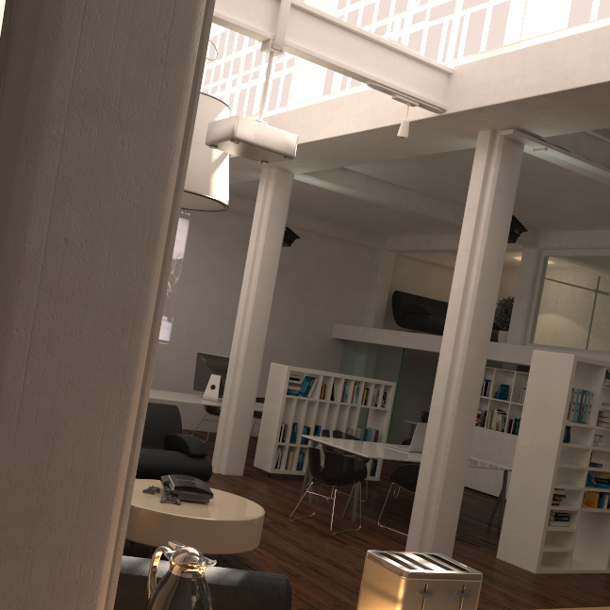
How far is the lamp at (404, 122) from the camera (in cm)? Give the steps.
Edge pixels: (410, 105), (400, 137)
Actual span ≈ 35.6 cm
Span in pixels = √((410 − 400)² + (137 − 105)²) = 34 px
Focal length ≈ 840 px
Distance = focal length × actual span / span in pixels = 840 × 35.6 / 34 = 879.5 cm
